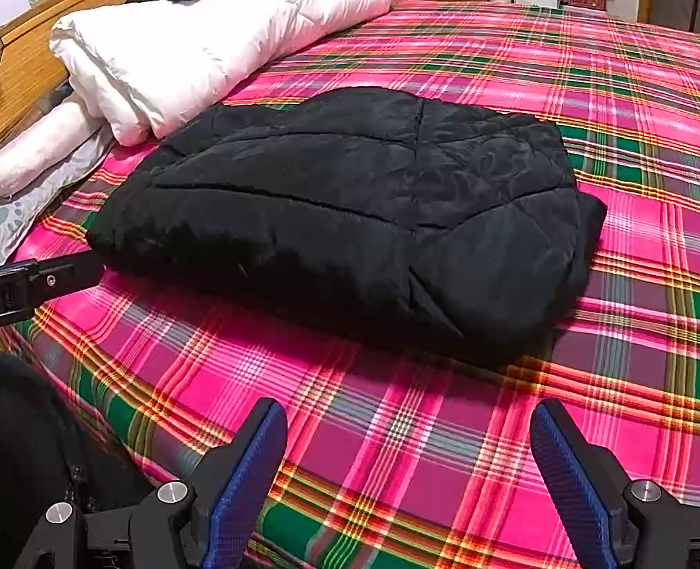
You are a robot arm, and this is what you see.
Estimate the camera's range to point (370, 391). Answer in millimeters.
312 millimeters
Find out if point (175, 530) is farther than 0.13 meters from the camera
no
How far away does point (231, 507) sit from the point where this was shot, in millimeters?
80 millimeters
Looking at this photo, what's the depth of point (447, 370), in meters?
0.309 meters
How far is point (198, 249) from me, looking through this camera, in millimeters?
343 millimeters
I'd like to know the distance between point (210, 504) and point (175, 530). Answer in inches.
0.4 inches
